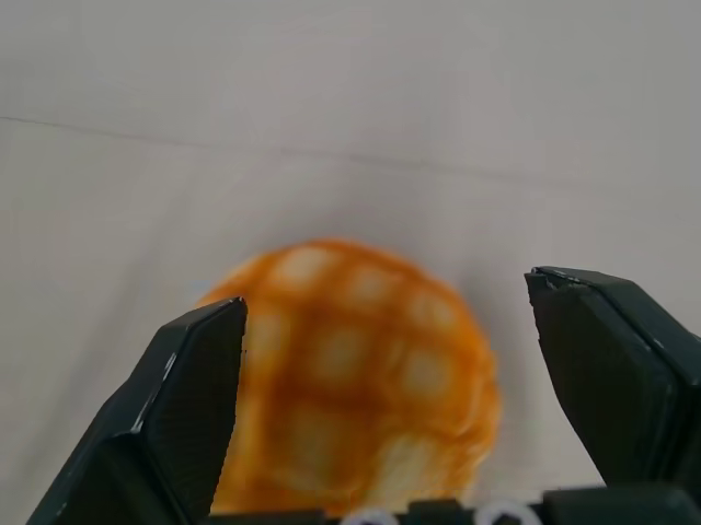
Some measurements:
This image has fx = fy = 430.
Point (239, 279) is how far from the camera in inches? Just the number.
5.1

How far off is the orange snack at (356, 383) from whoever took this picture in inches? Just the number.
3.9

What's the range from the camera to point (122, 267) in inches? Just the number.
6.7

From where the camera stands, is point (477, 235) or point (111, 146) closer?
point (477, 235)

in the picture how much farther away point (275, 200) is than point (320, 358)
[inches] Just the number.
3.6

How far from the camera would you say point (349, 144) is in inches? Just the number.
7.8

